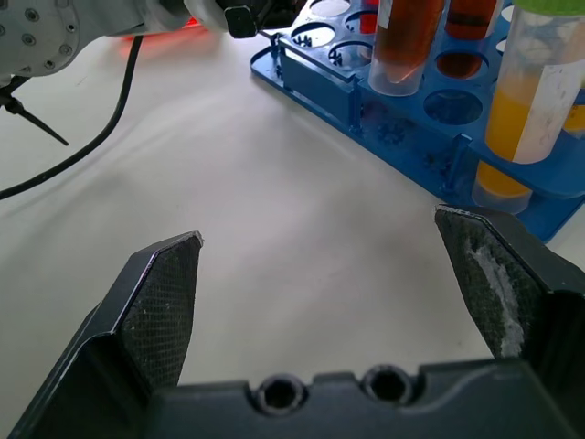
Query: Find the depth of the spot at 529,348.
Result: About 2.5 inches.
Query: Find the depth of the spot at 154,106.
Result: About 11.2 inches.
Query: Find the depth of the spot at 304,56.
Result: About 9.0 inches.
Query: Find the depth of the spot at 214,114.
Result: About 10.8 inches.
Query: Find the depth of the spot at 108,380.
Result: About 2.4 inches.
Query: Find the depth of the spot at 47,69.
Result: About 7.5 inches.
